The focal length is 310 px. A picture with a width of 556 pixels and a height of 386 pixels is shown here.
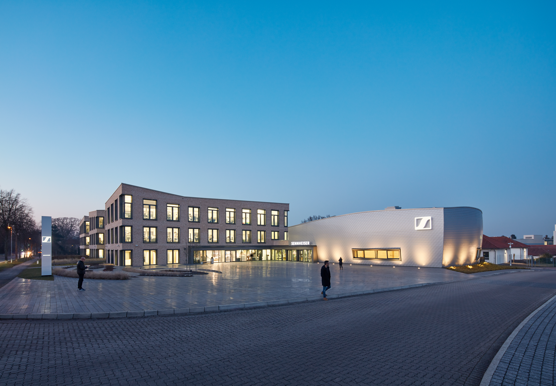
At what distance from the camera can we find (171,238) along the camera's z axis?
156 ft

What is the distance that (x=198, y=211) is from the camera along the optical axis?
169 ft

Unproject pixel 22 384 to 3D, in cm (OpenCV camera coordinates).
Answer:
(-435, 327, 525)

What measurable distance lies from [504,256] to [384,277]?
50.0m

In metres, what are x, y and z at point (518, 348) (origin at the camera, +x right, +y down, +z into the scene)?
(5.53, 3.57, 7.09)

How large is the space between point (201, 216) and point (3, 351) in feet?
147

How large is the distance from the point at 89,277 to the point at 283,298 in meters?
17.5

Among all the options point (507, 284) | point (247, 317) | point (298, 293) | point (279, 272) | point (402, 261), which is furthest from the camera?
point (402, 261)

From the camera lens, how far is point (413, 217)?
43062mm

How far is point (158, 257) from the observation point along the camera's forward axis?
45.5 m

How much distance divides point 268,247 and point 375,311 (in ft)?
159

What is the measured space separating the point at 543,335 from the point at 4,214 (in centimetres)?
6755

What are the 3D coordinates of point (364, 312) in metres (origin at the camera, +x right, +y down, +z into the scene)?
(3.23, 4.45, 11.49)

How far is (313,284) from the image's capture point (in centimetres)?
2028

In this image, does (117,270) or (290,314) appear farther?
(117,270)

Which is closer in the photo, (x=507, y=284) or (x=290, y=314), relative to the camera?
(x=290, y=314)

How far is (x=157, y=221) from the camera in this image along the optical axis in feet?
151

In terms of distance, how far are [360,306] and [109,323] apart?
366 inches

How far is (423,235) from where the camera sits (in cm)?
4219

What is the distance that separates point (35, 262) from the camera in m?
53.3

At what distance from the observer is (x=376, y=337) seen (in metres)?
8.10

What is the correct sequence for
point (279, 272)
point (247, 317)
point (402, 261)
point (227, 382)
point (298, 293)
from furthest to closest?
1. point (402, 261)
2. point (279, 272)
3. point (298, 293)
4. point (247, 317)
5. point (227, 382)

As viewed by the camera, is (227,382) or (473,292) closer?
(227,382)
